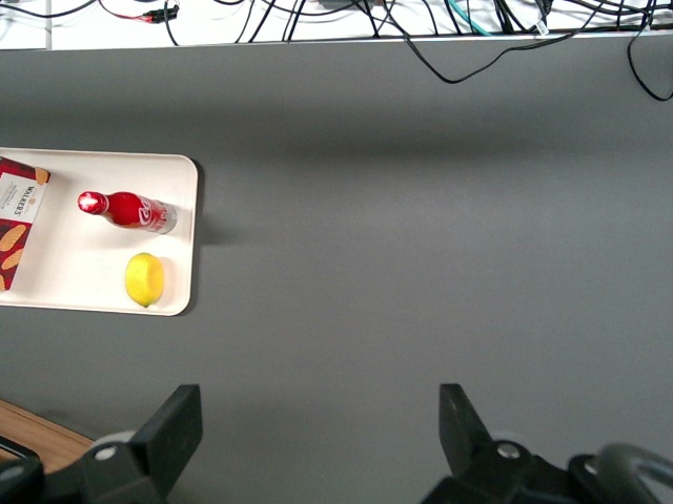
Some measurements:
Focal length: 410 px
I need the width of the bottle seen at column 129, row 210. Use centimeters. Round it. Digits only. 5
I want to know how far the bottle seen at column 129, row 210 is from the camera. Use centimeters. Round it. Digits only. 55
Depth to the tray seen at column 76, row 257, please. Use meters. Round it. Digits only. 0.69
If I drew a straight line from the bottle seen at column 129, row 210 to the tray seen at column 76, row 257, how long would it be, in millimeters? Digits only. 224
